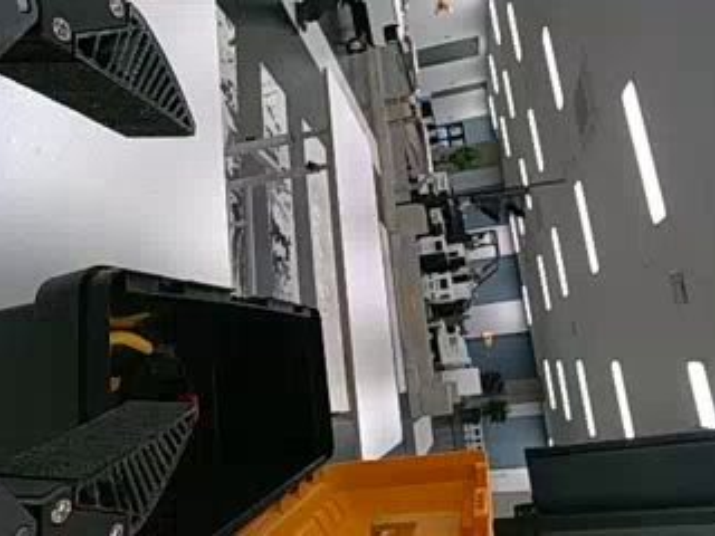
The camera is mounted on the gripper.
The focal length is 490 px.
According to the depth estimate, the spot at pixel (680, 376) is 3.97 meters from the camera.
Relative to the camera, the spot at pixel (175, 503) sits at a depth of 0.41 meters.
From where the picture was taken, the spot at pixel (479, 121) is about 8.75 meters away.
